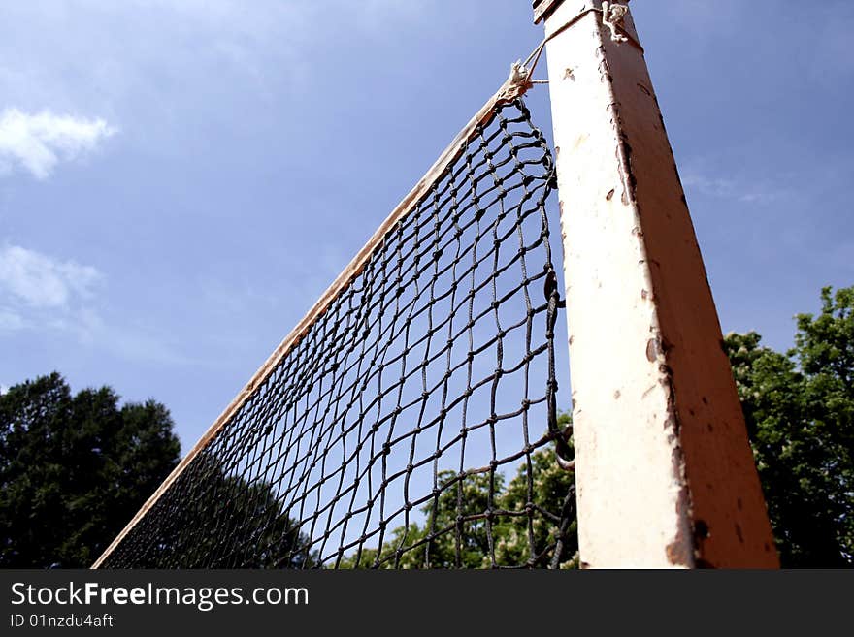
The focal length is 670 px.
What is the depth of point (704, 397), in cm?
85.1
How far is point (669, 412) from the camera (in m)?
0.84
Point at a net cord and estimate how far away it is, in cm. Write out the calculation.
Pixel: (343, 283)
Opposite edges: (94, 566), (525, 70)
Apparent span = √((525 - 94)² + (566 - 70)²) = 657 px
Actual span ≈ 150.0 cm
Depth = focal length · actual span / apparent span = 670 · 150.0 / 657 = 153.0 cm
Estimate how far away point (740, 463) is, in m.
0.84
